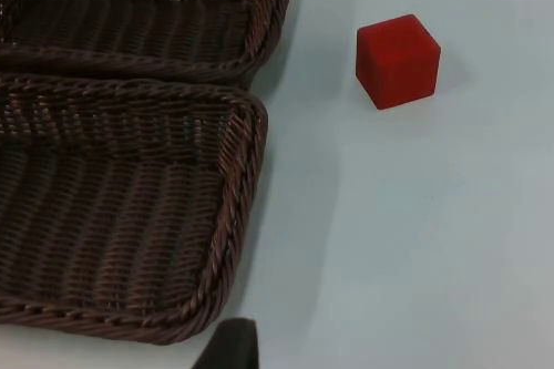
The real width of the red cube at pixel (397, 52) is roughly 7 cm.
